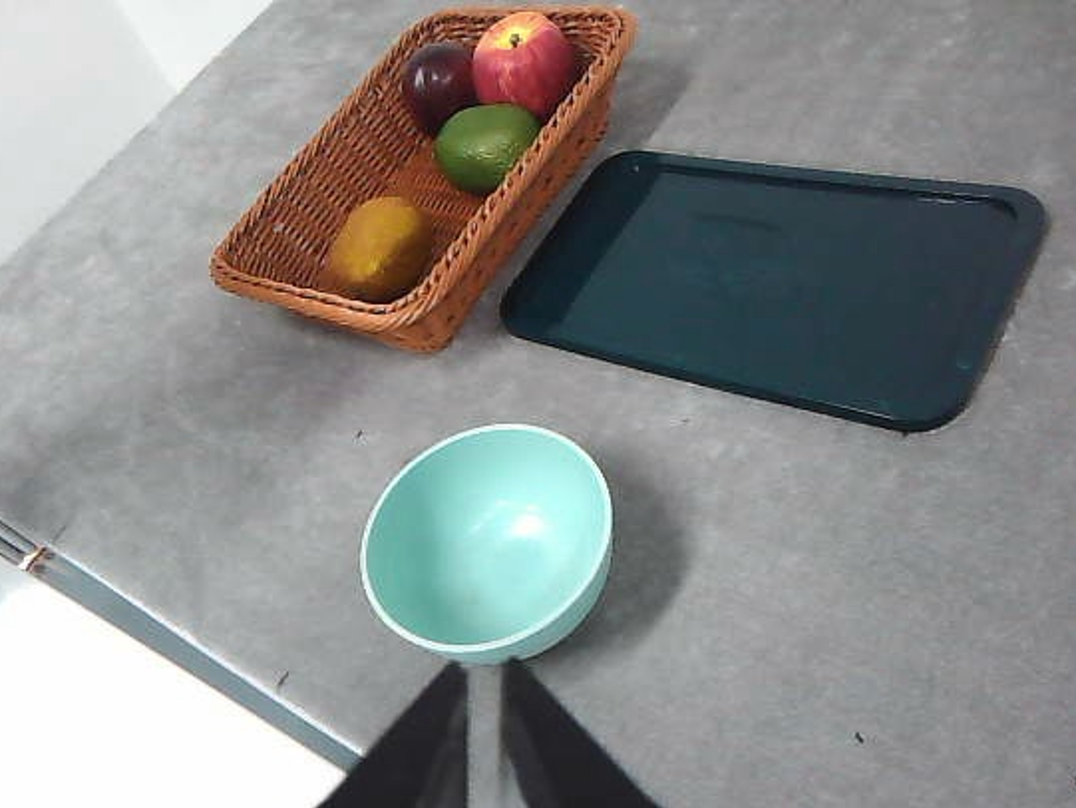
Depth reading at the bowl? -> Around 0.467 meters.
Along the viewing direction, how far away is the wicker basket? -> Around 0.633 meters.
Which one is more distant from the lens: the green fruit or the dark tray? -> The green fruit.
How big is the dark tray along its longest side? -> Around 0.271 meters.
